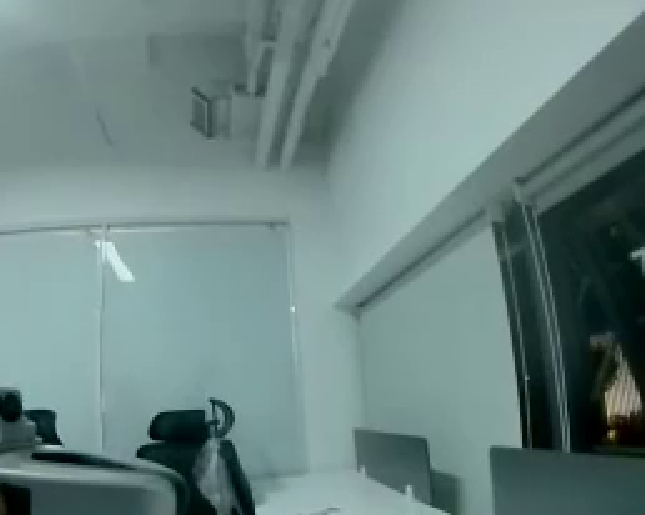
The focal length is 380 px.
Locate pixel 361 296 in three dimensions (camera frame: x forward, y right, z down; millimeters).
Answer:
(2185, 227, 222)

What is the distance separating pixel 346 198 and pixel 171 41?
1.865 meters

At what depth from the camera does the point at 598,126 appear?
84.9cm

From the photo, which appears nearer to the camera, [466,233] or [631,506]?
[631,506]

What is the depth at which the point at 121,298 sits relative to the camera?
2077mm

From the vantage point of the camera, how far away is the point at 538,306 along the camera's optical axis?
1055mm

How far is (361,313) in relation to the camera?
231.2 cm

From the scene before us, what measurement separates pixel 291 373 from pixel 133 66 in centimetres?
251.0

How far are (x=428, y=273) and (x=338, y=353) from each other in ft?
2.995

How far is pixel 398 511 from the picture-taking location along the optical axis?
1.075 meters

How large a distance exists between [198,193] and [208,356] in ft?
3.516

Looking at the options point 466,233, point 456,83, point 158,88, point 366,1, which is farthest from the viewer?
point 158,88

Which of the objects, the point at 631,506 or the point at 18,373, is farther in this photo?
the point at 18,373

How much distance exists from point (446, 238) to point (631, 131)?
0.784m

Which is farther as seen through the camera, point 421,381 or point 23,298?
point 23,298

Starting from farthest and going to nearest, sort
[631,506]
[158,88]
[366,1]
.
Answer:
[158,88] > [366,1] > [631,506]

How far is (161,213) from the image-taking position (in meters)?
2.335

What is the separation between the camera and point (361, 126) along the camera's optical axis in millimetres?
2030

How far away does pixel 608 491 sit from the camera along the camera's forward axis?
1.618ft

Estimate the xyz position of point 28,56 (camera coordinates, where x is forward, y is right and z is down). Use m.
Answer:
(2.484, -2.266, -1.711)

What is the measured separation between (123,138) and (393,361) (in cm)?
231.4

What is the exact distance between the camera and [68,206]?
2220 mm

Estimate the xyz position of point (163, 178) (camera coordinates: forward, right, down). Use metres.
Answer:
(2.441, -1.043, -0.550)
